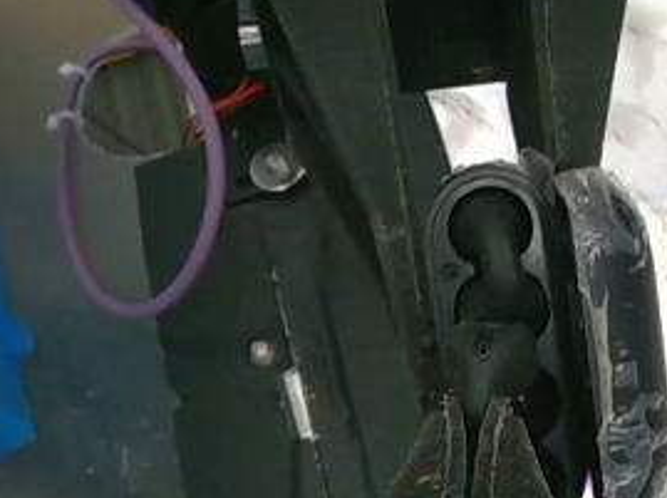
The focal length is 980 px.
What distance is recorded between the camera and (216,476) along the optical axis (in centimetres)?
44.8

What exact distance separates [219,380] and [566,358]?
12.77 inches

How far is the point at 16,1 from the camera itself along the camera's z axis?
0.64 metres

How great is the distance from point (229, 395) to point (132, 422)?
0.05 meters

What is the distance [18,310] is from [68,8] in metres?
0.20

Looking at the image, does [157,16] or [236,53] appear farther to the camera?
[236,53]

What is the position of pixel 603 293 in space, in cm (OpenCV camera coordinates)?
(4.2, 0.7, 14.8)

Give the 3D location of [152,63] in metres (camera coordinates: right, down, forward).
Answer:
(-0.099, -0.104, 0.585)

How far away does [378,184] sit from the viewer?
0.564 feet

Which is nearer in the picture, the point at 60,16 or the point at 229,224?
the point at 229,224

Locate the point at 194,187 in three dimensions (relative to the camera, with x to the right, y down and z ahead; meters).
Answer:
(-0.069, -0.031, 0.528)

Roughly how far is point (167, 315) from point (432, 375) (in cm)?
33.4

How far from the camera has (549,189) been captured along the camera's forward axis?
6.58 inches

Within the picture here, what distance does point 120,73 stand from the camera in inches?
23.22

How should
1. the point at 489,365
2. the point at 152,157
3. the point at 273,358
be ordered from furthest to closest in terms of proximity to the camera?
the point at 152,157 → the point at 273,358 → the point at 489,365

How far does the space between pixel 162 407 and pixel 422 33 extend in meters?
0.31

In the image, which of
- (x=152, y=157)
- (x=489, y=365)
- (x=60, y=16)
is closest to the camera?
(x=489, y=365)

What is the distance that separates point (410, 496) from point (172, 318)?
1.302 ft

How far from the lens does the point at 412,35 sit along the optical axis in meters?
0.21

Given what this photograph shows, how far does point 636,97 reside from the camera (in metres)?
0.47

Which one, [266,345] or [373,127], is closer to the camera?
[373,127]

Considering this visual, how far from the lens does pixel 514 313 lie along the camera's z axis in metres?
0.16

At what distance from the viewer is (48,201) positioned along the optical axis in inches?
21.99
